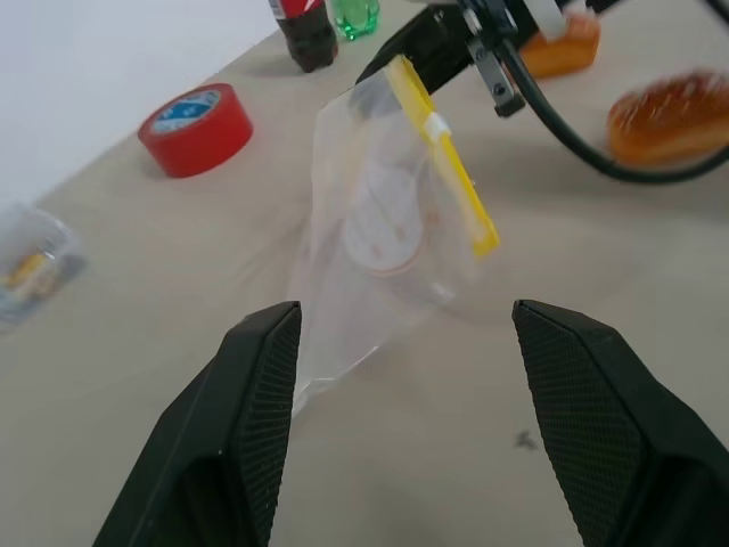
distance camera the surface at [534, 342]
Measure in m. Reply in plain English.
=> Depth: 0.093 meters.
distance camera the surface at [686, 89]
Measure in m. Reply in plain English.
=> Depth: 0.255 meters.
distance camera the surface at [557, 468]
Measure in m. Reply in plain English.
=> Depth: 0.081 meters.
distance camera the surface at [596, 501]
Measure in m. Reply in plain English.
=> Depth: 0.068 meters.
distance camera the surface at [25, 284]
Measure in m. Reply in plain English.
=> Depth: 0.384 meters.
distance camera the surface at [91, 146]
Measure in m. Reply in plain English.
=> Depth: 0.580 meters.
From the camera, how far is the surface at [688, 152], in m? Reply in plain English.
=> That's 0.266 meters.
